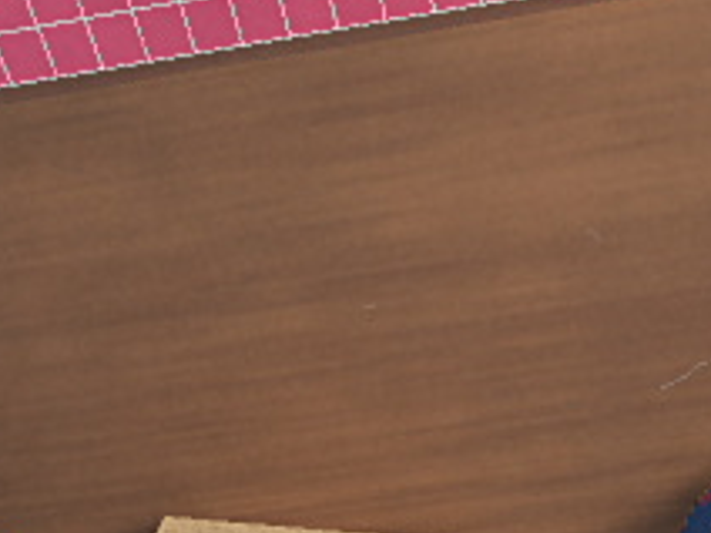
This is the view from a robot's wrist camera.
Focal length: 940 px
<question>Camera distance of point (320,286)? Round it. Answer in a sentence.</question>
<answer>Looking through the camera, point (320,286) is about 0.22 meters away.</answer>
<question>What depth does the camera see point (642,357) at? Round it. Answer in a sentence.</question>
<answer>Measured from the camera, point (642,357) is 0.21 meters away.</answer>
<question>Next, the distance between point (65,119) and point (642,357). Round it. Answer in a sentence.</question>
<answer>From point (65,119) to point (642,357) it is 0.14 meters.</answer>
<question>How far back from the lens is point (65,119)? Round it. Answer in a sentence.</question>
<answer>From where the picture was taken, point (65,119) is about 0.21 meters away.</answer>
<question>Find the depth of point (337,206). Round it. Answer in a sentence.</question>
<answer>Point (337,206) is at a depth of 0.21 meters.</answer>
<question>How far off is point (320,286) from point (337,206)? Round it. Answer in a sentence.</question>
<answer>Point (337,206) and point (320,286) are 0.02 meters apart.</answer>
